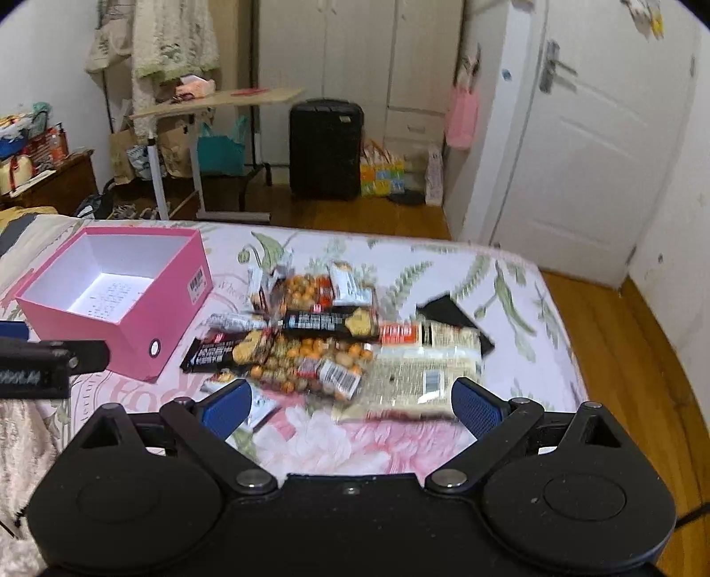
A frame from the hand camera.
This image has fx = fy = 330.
[request] Can you tell how far the spot at pixel <256, 67> is from the camera?
[reply] That's 135.3 centimetres.
[request] Compute the depth of the big noodle pack at pixel <425, 374> in camera coordinates.
[reply] 35.1 centimetres from the camera.
[request] Please give distance of the spot at pixel <75, 268> from the white door at pixel <590, 177>.
[reply] Somewhere around 172.3 centimetres.
[request] Estimate depth: the spot at pixel <144, 317>.
[reply] Its depth is about 33.9 centimetres.
[request] For the black suitcase at pixel <326, 148> and the white door at pixel <590, 177>, which is farther from the camera?
[reply] Probably the black suitcase.
[request] Is the spot at pixel <398, 248> out past 40 centimetres from the camera? Return a boolean.
[reply] True
